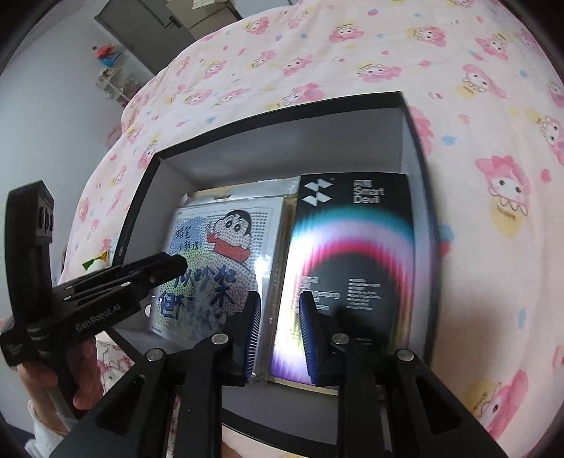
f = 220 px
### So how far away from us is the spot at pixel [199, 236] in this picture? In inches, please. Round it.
9 inches.

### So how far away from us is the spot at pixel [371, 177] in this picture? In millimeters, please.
173 millimeters.

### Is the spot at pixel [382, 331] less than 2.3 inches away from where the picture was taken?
Nope.

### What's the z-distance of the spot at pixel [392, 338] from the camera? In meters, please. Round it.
0.13 meters.

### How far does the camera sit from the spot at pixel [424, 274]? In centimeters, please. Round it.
10 centimeters.

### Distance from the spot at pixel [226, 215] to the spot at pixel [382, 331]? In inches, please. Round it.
7 inches.

